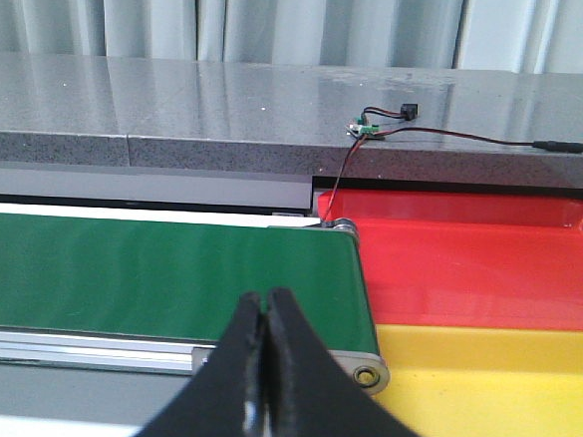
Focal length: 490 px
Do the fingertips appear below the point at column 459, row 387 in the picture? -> No.
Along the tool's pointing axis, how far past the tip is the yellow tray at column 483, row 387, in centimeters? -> 18.6 cm more.
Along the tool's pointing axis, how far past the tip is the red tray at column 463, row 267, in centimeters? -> 34.8 cm more.
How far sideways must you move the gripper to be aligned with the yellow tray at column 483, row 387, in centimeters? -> My estimate is 15.5 cm right.
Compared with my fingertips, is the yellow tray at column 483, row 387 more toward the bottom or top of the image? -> The yellow tray at column 483, row 387 is closer to the bottom edge than the fingertips.
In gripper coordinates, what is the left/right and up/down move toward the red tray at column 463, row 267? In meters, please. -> Shift 0.201 m right and 0.174 m down.
